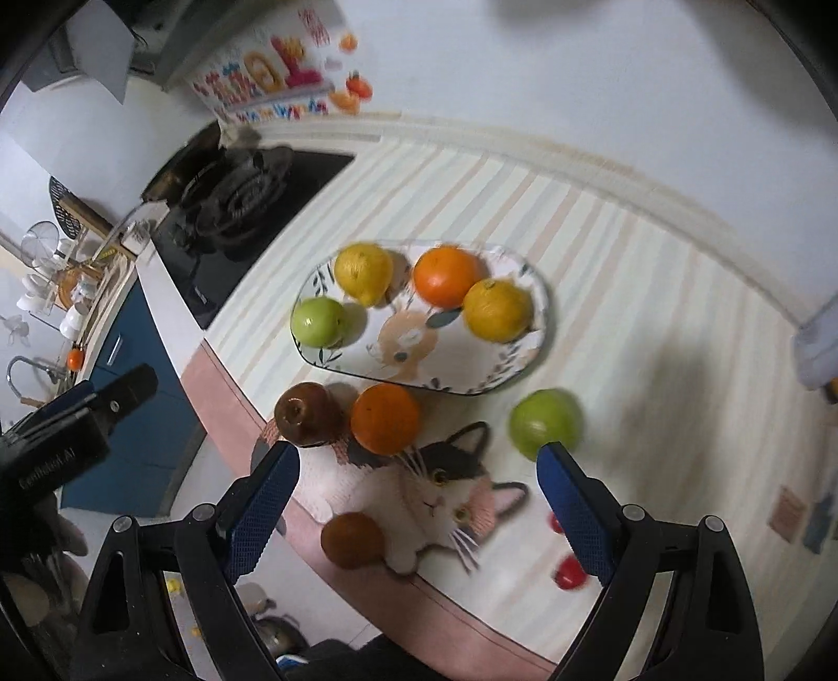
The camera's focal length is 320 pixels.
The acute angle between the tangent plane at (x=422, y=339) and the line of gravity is 88 deg.
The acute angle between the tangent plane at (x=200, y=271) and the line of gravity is 90 deg.
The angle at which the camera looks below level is 62 deg.
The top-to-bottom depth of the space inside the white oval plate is 2.1 cm.
